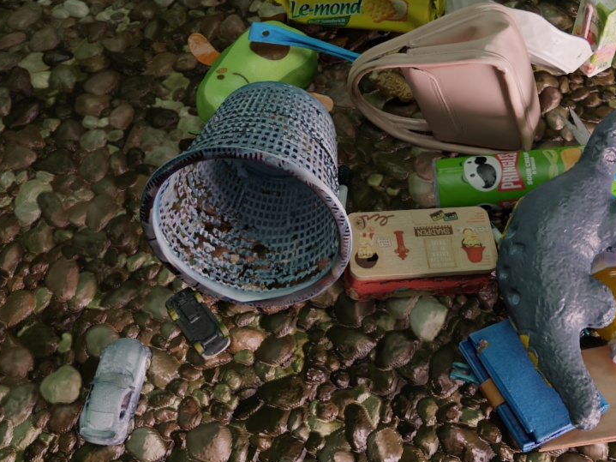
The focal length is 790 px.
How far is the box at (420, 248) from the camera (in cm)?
90.5
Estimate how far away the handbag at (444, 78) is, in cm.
96.0
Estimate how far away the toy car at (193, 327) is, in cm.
89.0
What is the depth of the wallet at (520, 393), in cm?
82.5
